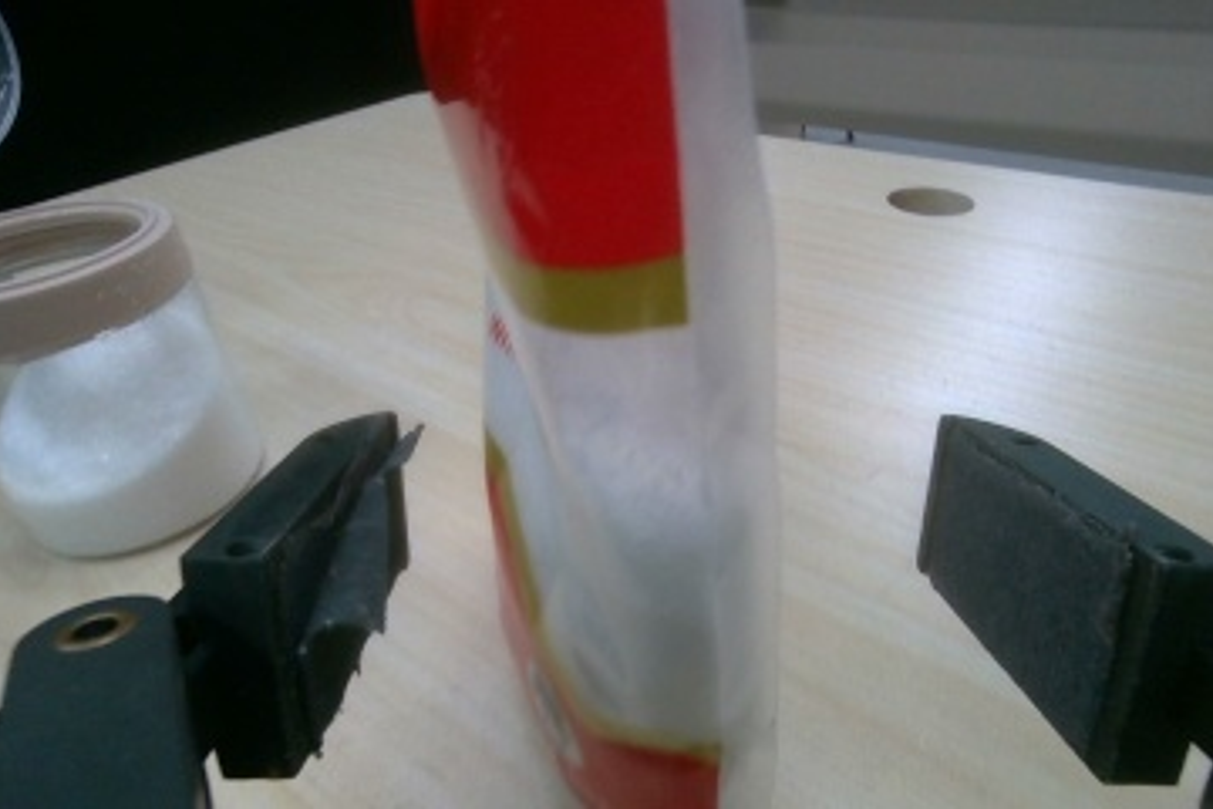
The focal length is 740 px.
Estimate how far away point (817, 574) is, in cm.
21.3
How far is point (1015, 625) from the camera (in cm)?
8.2
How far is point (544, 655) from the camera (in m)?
0.13
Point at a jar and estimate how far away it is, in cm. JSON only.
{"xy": [42, 308], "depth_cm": 18.7}
